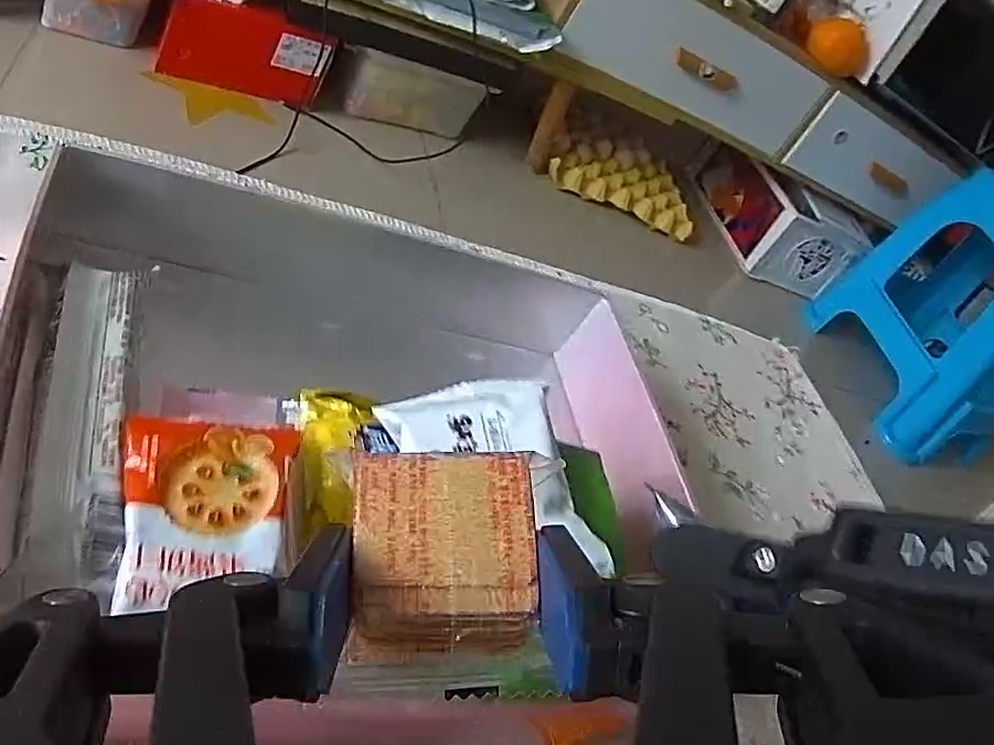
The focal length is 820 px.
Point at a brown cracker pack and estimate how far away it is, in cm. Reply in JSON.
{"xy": [442, 542], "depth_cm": 14.1}
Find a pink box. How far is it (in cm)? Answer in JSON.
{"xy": [624, 376], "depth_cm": 35.0}
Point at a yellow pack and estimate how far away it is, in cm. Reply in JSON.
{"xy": [329, 453], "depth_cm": 26.2}
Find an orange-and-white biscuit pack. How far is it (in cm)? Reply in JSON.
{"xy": [201, 507], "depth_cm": 20.6}
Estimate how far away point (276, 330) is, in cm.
32.0
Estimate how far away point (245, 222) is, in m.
0.310
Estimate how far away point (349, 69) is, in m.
1.093
